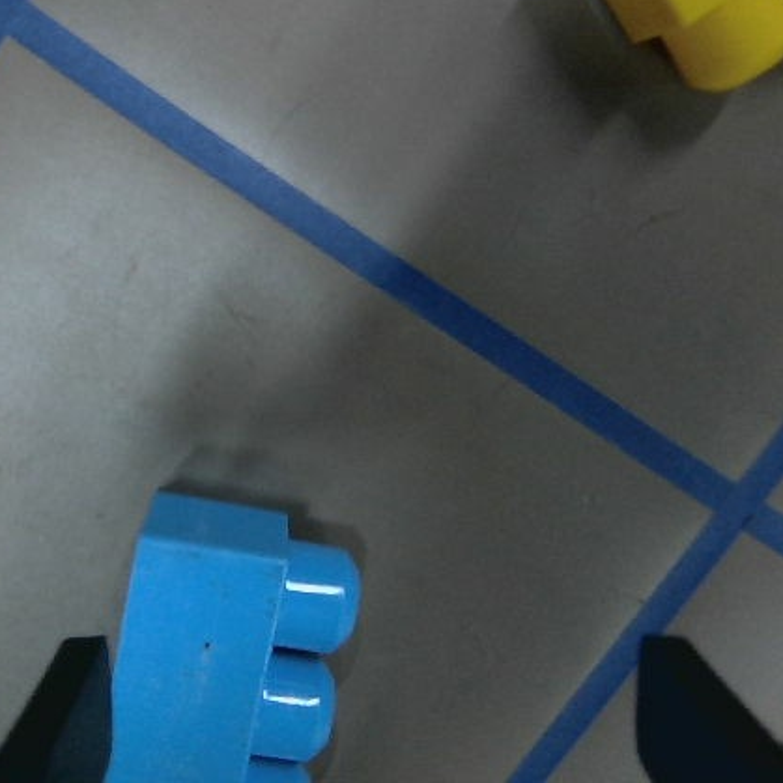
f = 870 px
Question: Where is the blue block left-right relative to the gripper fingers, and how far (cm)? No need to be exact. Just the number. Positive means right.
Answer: -3

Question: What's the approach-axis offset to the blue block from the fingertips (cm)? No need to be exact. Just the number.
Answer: 5

